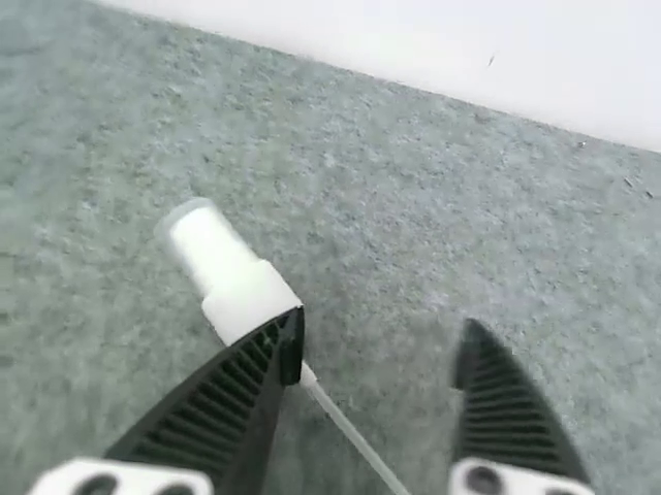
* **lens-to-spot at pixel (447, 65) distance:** 25 cm.
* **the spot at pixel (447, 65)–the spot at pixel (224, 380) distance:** 21 cm.
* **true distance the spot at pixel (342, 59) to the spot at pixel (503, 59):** 8 cm.
